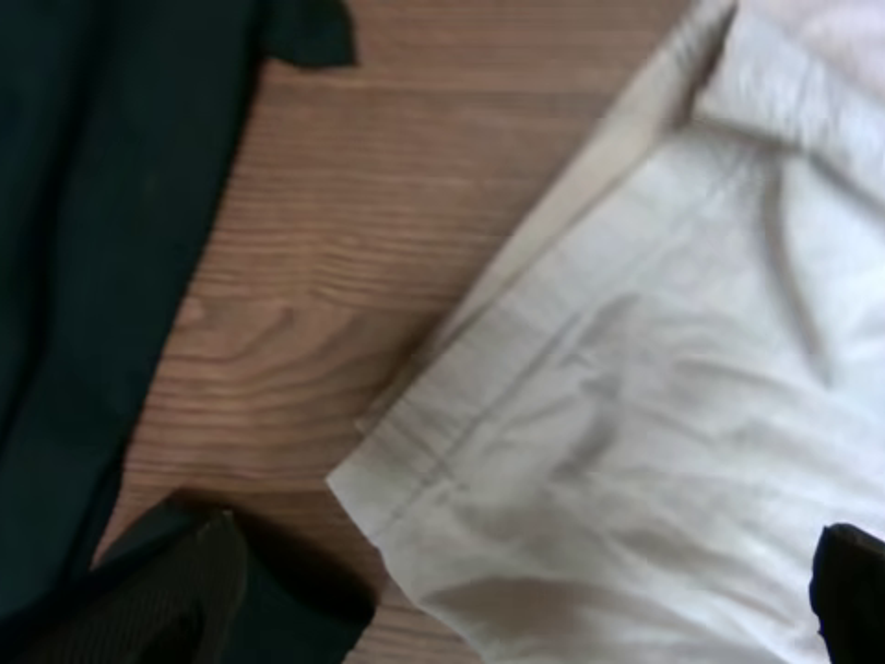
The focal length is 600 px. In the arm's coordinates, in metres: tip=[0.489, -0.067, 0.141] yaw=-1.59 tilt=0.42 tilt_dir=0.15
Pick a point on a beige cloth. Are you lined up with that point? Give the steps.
Beige cloth: at (777, 342)
Going straight down, the gripper lands at: (556, 401)
Gap right in the image ≈ 0.086 m
Gap up in the image ≈ 0.025 m
Image right, in the arm's axes = (cos(yaw), sin(yaw)) = (cos(-1.59), sin(-1.59)) = (-0.019, -1.000)
Image up, in the arm's axes = (-sin(yaw), cos(yaw)) = (1.000, -0.019)
Move = gap right × image right + gap up × image up = 0.086 × (-0.019, -1.000) + 0.025 × (1.000, -0.019) = (0.023, -0.086) m
Goal = tip + move = (0.489, -0.067) + (0.023, -0.086) = (0.512, -0.153) m
Length of the move = √(0.023² + (-0.086)²) = 0.089 m
Lined up (within 0.02 m)? 0.089 ≥ 0.02, so no
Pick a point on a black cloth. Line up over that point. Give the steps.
Black cloth: at (96, 89)
Going straight down, the gripper lands at: (556, 401)
Gap right in the image ≈ -0.182 m
Gap up in the image ≈ 0.123 m
Image right, in the arm's axes = (cos(yaw), sin(yaw)) = (cos(-1.59), sin(-1.59)) = (-0.019, -1.000)
Image up, in the arm's axes = (-sin(yaw), cos(yaw)) = (1.000, -0.019)
Move = gap right × image right + gap up × image up = -0.182 × (-0.019, -1.000) + 0.123 × (1.000, -0.019) = (0.126, 0.180) m
Goal = tip + move = (0.489, -0.067) + (0.126, 0.180) = (0.615, 0.113) m
Length of the move = √(0.126² + 0.180²) = 0.220 m
Lined up before moving (within 0.02 m)? 0.220 ≥ 0.02, so no
